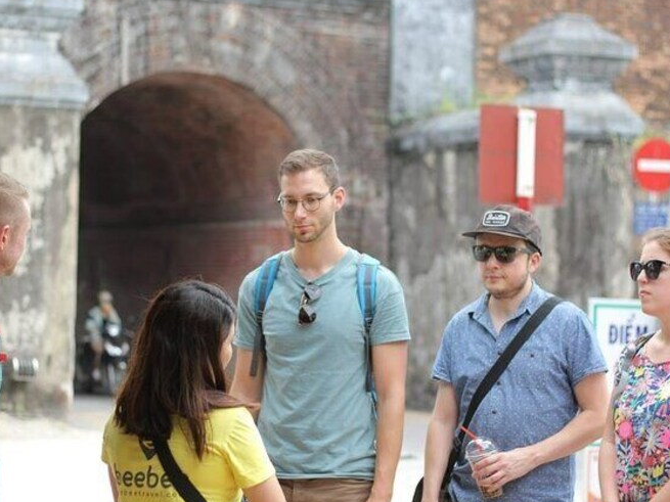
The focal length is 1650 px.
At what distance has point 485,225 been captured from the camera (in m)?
5.92

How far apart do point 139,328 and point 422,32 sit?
16.3 m

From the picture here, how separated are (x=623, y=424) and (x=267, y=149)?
14664 millimetres

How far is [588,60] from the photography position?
1817 cm

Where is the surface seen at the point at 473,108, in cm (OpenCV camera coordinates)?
(164, -168, 1957)

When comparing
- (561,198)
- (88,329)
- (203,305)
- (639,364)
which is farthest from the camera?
(88,329)

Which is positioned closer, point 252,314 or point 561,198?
point 252,314

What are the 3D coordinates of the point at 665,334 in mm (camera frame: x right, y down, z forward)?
(1113, 283, 5569)

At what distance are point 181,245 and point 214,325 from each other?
17710 mm

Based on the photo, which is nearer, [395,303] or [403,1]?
[395,303]

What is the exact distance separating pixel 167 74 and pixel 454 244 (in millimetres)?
3839

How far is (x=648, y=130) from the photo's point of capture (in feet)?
69.2

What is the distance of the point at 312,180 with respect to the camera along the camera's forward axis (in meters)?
5.80

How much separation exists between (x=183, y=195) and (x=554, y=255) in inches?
234

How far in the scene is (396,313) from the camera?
581cm

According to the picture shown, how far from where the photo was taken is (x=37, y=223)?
16148 millimetres

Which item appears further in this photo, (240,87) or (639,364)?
(240,87)

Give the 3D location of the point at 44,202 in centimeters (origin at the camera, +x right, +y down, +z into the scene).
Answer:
(-286, -47, 1615)

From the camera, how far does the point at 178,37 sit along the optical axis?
1866 cm

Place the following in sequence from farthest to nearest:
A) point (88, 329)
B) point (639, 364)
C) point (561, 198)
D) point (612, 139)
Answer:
point (88, 329), point (612, 139), point (561, 198), point (639, 364)

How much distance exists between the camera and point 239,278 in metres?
20.6

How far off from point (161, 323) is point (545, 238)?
44.7 feet

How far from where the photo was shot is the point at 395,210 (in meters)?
20.0
